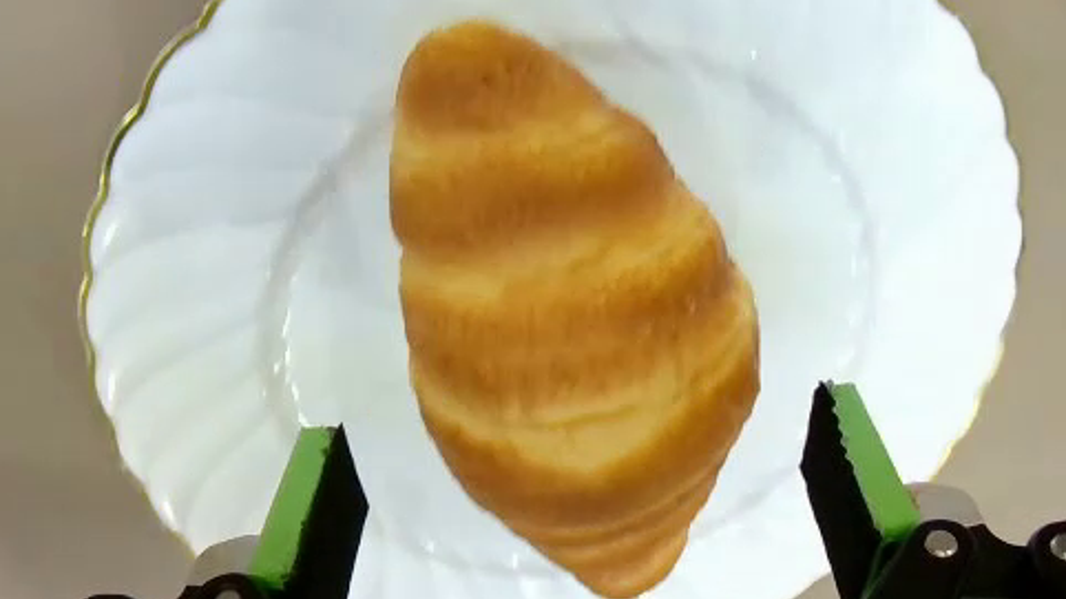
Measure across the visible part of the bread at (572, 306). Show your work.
Physical size ≈ 6.7 cm
Endpoints: (404, 328), (749, 285)
Size in pixels = √((749 − 404)² + (328 − 285)²) = 348 px
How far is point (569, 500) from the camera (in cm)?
14.0
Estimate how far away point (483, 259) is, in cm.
13.1
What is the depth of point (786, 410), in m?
0.196
